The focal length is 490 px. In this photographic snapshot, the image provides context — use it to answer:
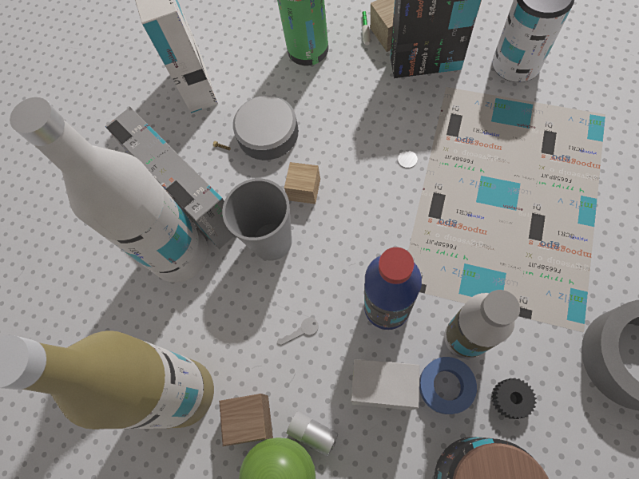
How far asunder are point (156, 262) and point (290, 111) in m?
0.26

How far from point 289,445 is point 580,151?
1.659ft

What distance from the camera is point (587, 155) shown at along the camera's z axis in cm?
62.8

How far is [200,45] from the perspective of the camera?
745 millimetres

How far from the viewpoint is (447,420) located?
0.53 m

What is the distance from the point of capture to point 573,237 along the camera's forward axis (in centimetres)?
59.2

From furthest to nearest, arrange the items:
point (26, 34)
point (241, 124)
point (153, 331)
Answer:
point (26, 34)
point (241, 124)
point (153, 331)

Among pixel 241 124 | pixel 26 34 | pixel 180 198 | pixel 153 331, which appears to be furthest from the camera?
pixel 26 34

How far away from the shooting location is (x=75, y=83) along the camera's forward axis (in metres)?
0.74

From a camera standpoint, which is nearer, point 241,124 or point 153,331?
point 153,331

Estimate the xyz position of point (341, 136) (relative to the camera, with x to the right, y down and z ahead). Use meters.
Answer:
(0.030, -0.141, 0.668)

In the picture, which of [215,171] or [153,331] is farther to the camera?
[215,171]

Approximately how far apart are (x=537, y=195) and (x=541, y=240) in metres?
0.06

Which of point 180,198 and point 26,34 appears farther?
point 26,34

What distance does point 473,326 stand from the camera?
1.468 feet

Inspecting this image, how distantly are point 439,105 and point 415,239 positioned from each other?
200mm

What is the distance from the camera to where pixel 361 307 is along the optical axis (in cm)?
58.3

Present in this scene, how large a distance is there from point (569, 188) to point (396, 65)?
0.28m

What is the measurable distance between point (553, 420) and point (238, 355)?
0.35 m

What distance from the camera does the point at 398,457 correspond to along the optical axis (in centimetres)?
52.2

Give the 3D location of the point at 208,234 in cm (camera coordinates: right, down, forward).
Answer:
(-13.0, -0.6, 57.7)

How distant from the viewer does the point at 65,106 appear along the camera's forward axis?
0.72 m

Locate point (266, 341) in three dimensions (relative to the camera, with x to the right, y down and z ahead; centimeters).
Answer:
(-6.3, 12.0, 57.8)
